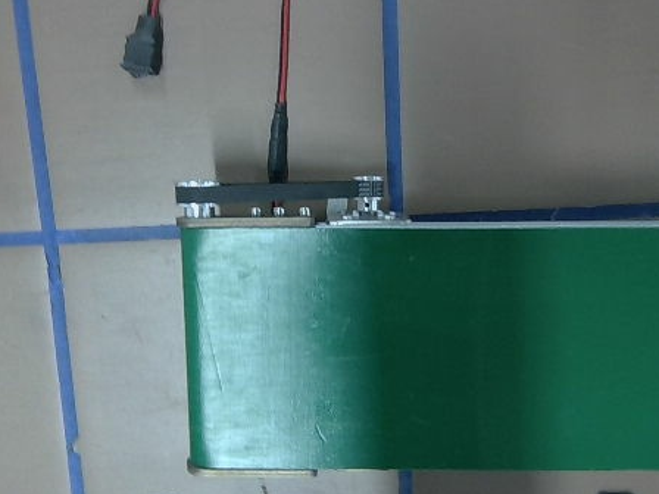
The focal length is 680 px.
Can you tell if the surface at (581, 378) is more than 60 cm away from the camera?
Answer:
no
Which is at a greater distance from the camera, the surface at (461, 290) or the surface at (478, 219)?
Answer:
the surface at (478, 219)
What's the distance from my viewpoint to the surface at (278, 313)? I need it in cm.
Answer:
~40.3 cm
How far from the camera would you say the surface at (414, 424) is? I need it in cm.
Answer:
~40.9 cm
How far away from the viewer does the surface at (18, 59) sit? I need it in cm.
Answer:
~45.6 cm
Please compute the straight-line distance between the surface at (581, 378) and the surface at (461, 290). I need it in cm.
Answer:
~9.0 cm
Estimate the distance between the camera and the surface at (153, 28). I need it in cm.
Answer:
~43.9 cm
